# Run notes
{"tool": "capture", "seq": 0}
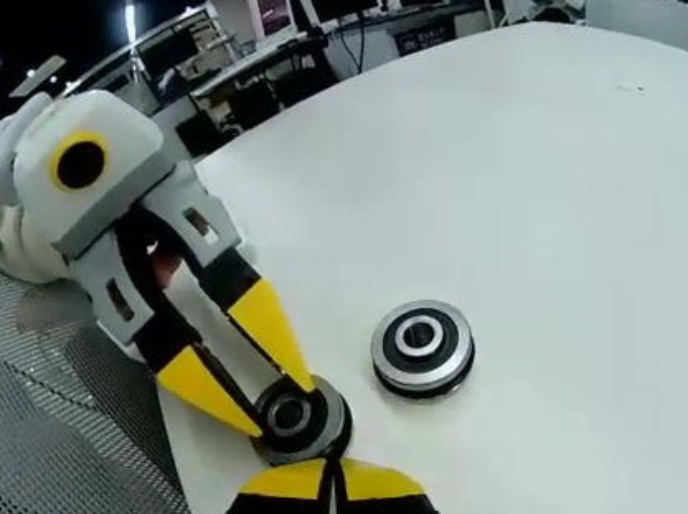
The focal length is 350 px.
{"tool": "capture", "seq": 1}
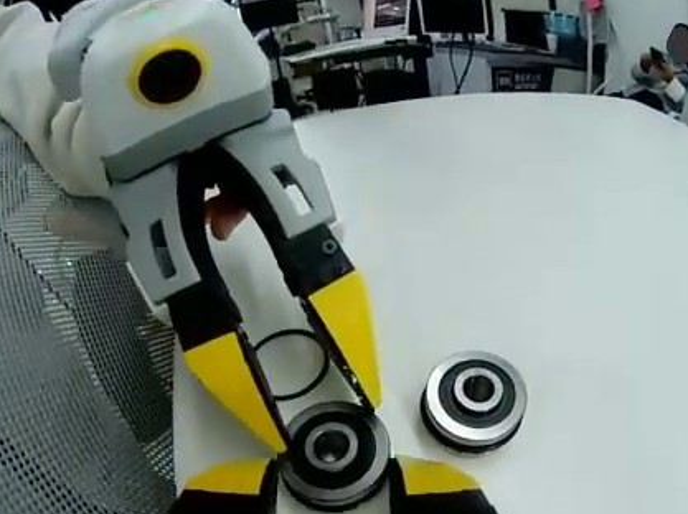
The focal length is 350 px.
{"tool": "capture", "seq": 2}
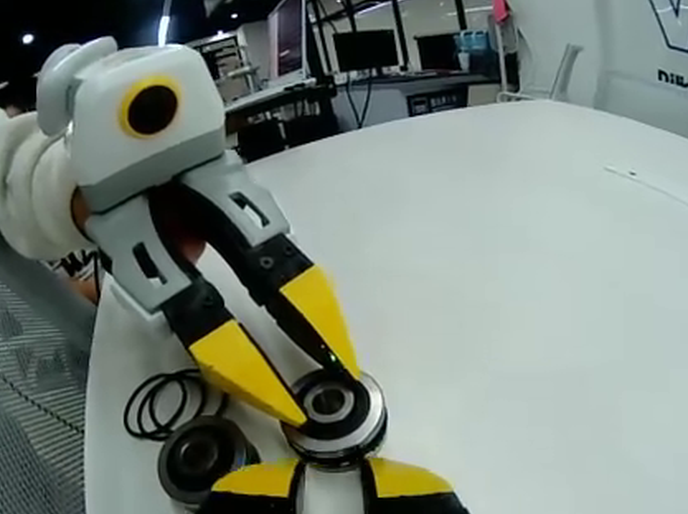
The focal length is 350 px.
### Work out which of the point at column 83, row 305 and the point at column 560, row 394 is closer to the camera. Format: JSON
{"value": "point at column 560, row 394"}

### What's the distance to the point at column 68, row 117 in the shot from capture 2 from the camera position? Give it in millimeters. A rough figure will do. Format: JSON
{"value_mm": 108}

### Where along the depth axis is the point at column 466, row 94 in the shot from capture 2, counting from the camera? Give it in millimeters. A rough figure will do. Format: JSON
{"value_mm": 2092}

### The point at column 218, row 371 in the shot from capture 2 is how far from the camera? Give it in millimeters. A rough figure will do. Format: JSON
{"value_mm": 111}

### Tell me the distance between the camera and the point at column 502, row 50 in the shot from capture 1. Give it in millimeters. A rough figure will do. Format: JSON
{"value_mm": 1770}

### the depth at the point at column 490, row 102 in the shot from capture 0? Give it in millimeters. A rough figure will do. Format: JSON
{"value_mm": 337}

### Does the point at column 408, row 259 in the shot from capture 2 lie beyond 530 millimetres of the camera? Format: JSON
{"value": false}

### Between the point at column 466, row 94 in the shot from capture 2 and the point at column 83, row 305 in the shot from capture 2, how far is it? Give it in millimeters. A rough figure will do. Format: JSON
{"value_mm": 2417}

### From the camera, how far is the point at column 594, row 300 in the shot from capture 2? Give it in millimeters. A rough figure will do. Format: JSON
{"value_mm": 167}

